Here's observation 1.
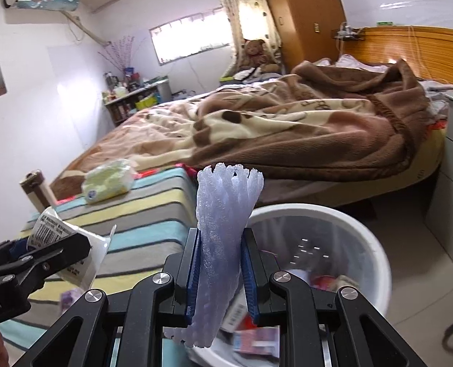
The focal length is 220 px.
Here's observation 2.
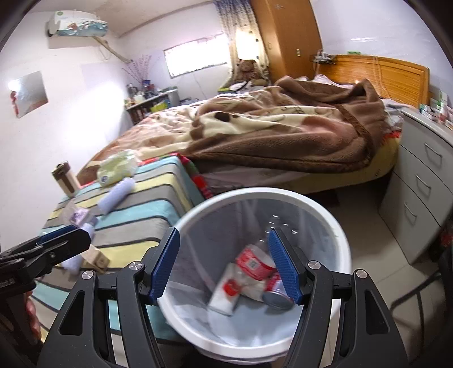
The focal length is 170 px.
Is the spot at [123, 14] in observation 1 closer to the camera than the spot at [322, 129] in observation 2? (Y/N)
N

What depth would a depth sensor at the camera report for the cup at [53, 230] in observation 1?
Around 0.12 meters

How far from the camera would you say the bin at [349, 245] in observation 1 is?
Around 0.25 meters

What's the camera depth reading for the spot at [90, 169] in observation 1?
Around 0.78 meters

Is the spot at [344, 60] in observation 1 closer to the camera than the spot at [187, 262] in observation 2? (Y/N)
N

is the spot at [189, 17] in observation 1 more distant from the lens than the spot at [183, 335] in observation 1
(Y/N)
Y

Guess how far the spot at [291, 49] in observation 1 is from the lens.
Around 1.89 meters

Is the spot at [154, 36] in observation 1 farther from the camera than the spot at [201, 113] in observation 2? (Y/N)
Y

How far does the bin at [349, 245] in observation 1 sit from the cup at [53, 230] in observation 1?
Around 0.32 meters

